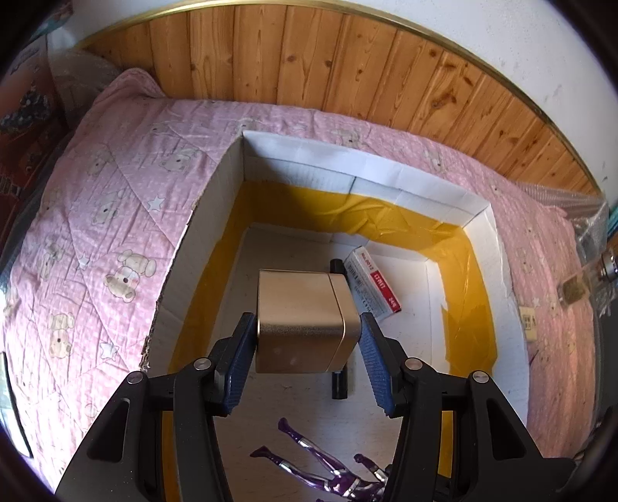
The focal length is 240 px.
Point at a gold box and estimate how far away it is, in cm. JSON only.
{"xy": [303, 321], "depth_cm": 10.8}
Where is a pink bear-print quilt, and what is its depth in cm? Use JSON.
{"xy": [108, 232], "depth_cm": 22.5}
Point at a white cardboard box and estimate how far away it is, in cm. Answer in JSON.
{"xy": [348, 162], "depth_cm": 16.4}
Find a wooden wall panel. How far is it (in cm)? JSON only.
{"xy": [348, 66], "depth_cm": 31.9}
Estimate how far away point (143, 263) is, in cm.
21.6
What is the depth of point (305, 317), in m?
0.11
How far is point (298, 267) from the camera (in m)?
0.24
